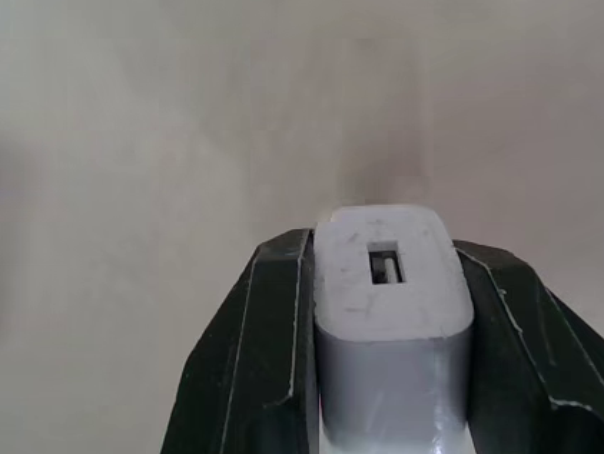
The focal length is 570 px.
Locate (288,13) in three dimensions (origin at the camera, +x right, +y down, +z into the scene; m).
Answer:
(-0.003, -0.040, 0.105)

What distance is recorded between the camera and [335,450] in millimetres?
82

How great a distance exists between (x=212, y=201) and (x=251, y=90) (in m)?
0.026

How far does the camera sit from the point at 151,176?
0.124 metres

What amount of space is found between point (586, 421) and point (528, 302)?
0.015 metres

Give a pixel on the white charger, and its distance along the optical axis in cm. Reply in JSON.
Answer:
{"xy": [392, 287], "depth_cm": 8.0}

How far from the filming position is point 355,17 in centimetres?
10.3

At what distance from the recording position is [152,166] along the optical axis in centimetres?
12.2

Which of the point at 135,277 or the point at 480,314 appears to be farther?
the point at 135,277

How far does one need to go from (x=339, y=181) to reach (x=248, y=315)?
5.4 cm

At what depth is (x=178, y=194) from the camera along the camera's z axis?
0.125 meters

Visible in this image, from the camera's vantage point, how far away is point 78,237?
0.132m

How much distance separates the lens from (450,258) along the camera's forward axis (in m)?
0.083

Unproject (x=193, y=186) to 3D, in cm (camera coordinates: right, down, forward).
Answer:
(-2.3, -0.9, 12.3)

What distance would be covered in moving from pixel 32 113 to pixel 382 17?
0.075 metres

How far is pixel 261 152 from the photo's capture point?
0.118 metres

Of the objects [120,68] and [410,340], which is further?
[120,68]
